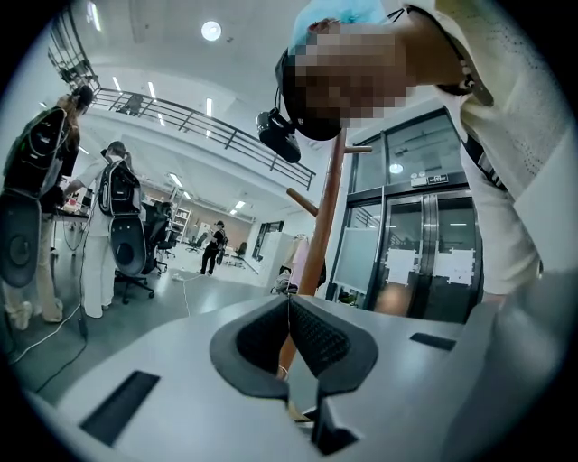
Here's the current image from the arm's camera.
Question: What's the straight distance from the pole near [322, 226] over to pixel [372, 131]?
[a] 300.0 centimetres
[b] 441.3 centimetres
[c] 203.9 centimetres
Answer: b

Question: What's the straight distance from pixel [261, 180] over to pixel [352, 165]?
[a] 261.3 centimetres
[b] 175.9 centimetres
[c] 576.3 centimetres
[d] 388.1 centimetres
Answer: a

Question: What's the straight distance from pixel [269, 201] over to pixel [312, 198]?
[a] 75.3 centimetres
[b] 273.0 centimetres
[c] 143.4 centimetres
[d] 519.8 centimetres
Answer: c

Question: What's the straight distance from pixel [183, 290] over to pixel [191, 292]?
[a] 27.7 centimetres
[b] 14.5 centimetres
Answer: b

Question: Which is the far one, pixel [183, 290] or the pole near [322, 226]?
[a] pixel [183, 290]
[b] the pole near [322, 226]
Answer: a

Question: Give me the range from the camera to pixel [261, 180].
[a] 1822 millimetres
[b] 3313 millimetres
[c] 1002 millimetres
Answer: b

